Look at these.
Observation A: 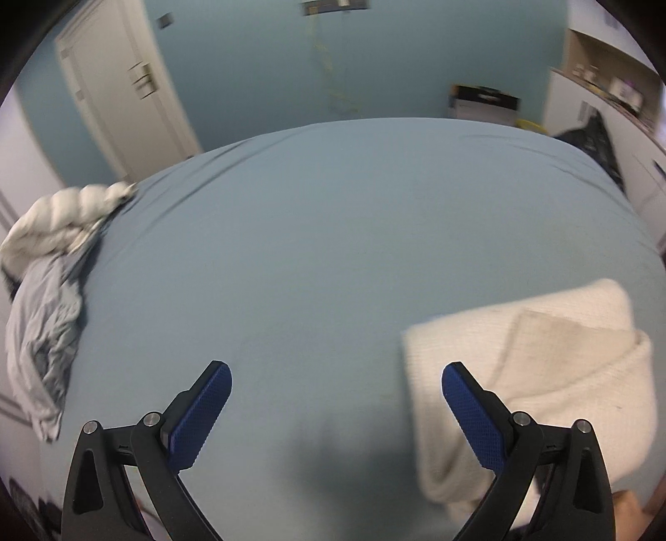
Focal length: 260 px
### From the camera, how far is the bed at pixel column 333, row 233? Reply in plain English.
Maybe 392 mm.

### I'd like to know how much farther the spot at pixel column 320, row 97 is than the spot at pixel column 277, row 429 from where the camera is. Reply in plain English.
By about 1095 mm.

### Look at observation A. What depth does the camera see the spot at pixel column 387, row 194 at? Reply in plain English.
Maybe 428 mm.

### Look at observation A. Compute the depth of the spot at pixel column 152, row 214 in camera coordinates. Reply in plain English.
The camera is 528 mm from the spot at pixel column 152, row 214.

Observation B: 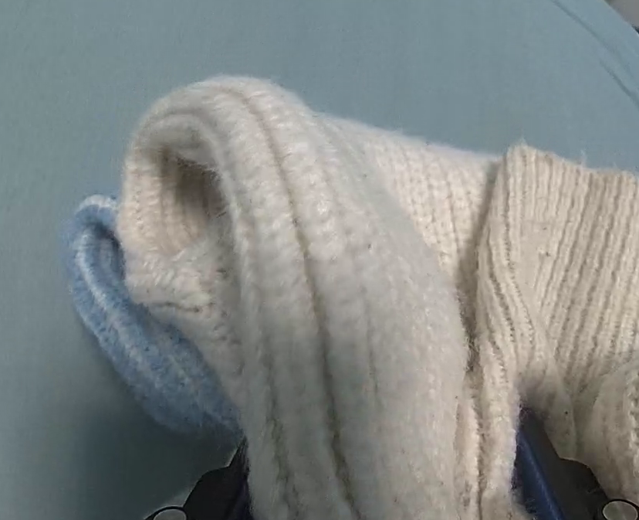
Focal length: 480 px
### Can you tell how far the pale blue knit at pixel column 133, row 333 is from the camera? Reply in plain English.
Roughly 154 mm from the viewpoint.

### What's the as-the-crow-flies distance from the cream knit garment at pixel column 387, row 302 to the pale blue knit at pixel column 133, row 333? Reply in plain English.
approx 102 mm

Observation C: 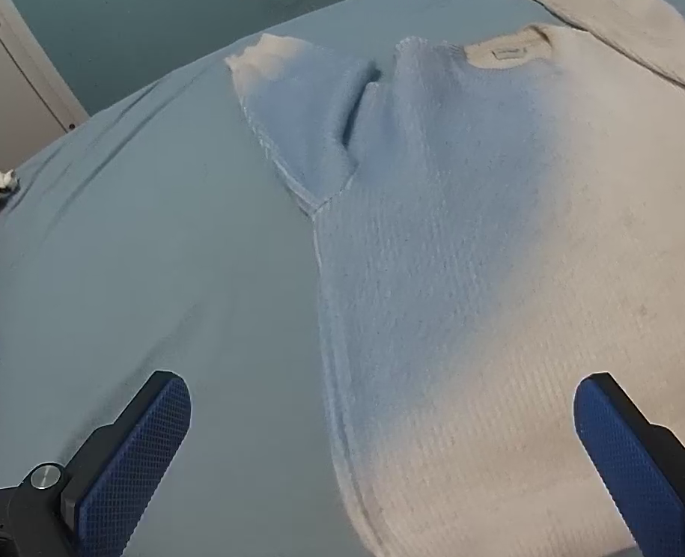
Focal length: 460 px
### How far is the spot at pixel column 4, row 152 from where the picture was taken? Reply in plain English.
The depth is 1884 mm.

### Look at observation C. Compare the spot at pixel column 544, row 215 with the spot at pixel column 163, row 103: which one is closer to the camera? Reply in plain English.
Pretty sure it's the spot at pixel column 544, row 215.

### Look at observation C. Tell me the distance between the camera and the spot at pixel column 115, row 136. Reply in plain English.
Maybe 862 mm.

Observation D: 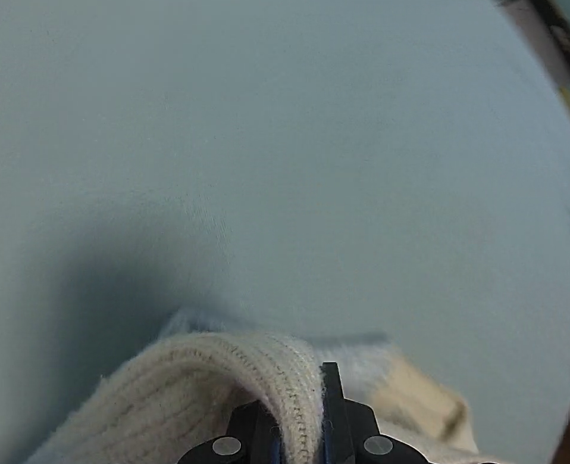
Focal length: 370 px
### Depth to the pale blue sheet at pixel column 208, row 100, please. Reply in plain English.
About 223 mm from the camera.

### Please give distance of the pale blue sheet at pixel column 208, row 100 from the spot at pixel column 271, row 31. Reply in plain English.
I'd say 82 mm.

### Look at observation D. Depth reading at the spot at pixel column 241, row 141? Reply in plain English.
Depth: 232 mm.

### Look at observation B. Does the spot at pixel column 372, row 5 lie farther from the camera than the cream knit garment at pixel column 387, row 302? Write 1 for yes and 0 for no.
1

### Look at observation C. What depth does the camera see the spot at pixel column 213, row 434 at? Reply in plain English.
The camera is 442 mm from the spot at pixel column 213, row 434.

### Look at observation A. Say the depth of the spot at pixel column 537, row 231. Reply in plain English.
The spot at pixel column 537, row 231 sits about 346 mm away.

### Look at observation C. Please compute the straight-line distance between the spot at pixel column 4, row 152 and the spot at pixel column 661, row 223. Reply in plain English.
Somewhere around 2652 mm.

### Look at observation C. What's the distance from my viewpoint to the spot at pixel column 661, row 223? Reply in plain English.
Roughly 400 mm from the viewpoint.

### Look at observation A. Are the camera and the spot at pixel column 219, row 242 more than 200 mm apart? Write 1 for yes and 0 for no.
1

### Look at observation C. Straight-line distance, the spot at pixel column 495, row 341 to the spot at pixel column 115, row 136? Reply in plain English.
I'd say 852 mm.

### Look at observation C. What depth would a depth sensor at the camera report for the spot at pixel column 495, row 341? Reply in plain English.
Approximately 397 mm.

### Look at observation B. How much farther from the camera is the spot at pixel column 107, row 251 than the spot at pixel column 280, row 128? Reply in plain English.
The gap is 61 mm.

